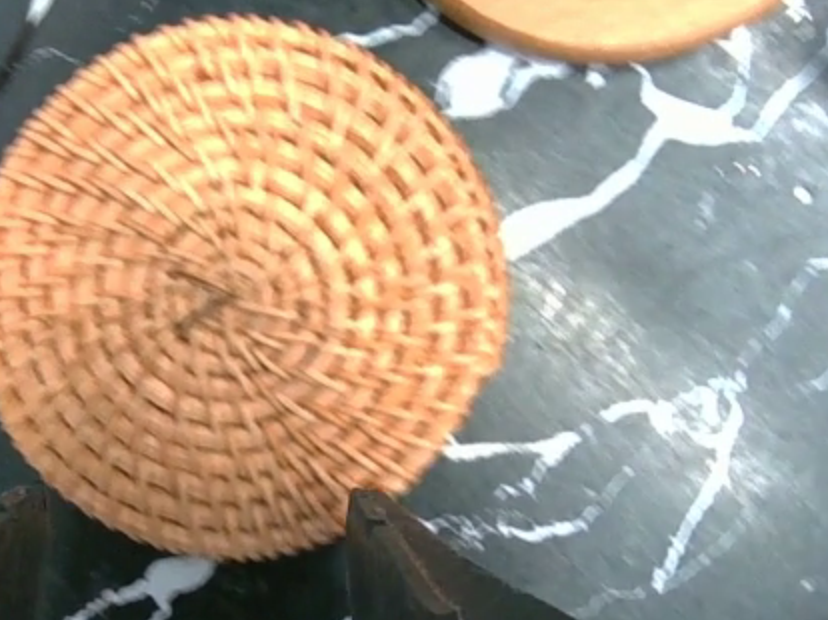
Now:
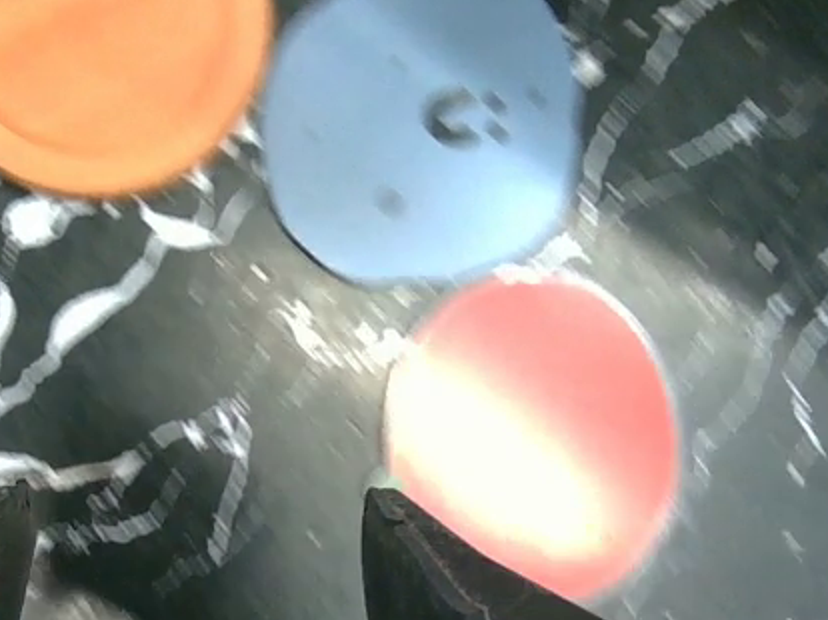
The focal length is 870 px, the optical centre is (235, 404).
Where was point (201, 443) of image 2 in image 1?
[668, 428]
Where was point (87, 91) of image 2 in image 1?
out of view
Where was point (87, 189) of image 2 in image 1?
[572, 44]
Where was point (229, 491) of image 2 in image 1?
[693, 498]
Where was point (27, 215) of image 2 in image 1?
[471, 75]
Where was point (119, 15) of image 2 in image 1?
out of view
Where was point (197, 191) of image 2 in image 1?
[731, 62]
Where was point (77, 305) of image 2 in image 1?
[523, 212]
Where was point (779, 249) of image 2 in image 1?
out of view
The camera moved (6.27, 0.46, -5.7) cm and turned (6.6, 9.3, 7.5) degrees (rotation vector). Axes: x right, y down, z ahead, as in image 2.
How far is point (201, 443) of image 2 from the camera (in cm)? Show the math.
In image 1: (668, 428)
Lens distortion: small
Without the rotation = (668, 428) rotated by (-6.6, -9.3, -7.5) degrees = (512, 479)
Shift in x = 512 − 201 = 311 px
Pixels from centre = 512 − 235 = 277 px
Depth = (focal length × move right − pixels from centre × move ahead) / shift = (870 × 6.27 − 277 × (-5.7)) / 311 = (5454.9 − (-1578.9)) / 311 = 7033.8 / 311 = 22.6 cm
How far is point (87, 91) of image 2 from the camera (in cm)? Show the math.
In image 1: out of view, so can't triangulate
Estimated depth ≈ 21.7 cm
